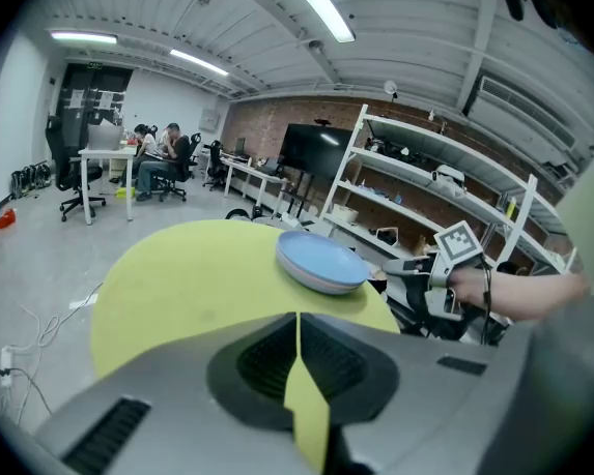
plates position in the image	(318, 260)
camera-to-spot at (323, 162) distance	79 in
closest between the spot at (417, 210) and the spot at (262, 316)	the spot at (262, 316)
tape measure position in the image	no tape measure visible
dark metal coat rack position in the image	not in view
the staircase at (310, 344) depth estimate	not in this picture
